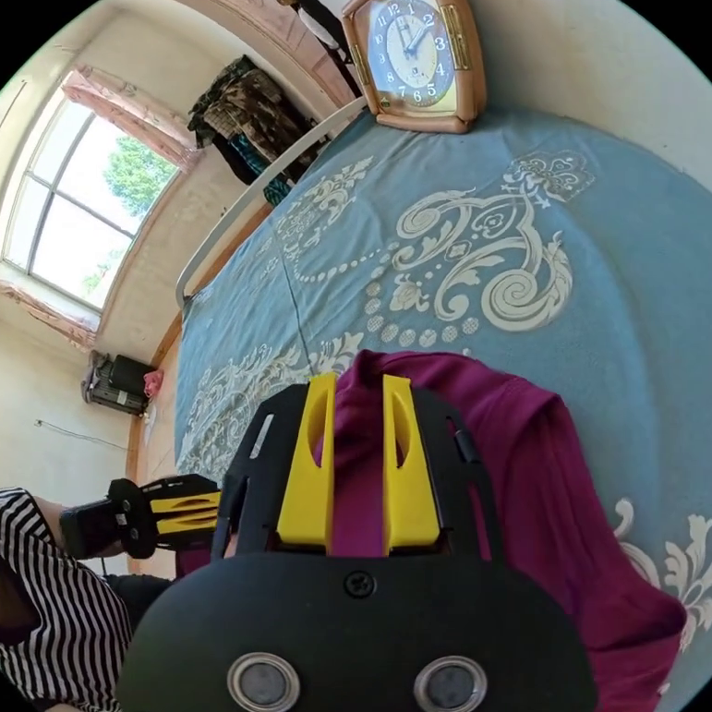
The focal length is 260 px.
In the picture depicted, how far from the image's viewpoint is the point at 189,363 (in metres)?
0.71

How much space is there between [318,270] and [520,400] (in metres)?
0.41

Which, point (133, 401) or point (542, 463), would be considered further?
point (133, 401)

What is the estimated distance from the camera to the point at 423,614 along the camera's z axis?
3.3 cm

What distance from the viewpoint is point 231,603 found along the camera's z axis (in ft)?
0.11

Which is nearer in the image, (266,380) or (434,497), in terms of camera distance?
(434,497)

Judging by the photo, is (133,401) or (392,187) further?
(133,401)

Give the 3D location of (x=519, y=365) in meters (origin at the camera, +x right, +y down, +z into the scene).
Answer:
(0.154, 0.005, 0.217)

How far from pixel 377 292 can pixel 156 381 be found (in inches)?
157.47

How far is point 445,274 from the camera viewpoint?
1.010ft

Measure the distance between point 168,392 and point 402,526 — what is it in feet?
12.26

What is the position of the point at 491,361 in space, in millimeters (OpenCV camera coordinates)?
(134, 3, 236)

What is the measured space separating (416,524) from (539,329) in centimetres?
23.8

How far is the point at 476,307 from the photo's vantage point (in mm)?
267

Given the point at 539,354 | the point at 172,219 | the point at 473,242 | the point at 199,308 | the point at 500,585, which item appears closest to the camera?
the point at 500,585

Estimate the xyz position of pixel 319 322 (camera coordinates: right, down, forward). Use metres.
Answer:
(-0.059, -0.054, 0.415)

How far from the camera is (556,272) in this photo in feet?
0.73

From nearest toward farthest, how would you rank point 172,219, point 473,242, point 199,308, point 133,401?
point 473,242, point 199,308, point 172,219, point 133,401

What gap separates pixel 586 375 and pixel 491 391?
0.331 feet

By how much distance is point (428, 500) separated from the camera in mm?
64

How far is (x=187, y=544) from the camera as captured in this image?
163mm

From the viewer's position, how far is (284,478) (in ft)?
0.23

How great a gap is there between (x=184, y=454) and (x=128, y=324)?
3845 mm
